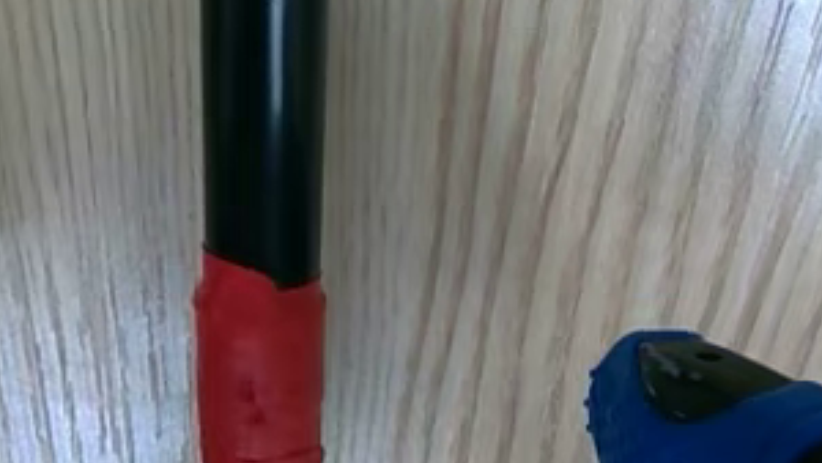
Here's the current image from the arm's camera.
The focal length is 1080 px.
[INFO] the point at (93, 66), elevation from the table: 0.0 inches
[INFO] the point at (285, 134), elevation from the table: 0.6 inches
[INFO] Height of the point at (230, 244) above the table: 0.7 inches
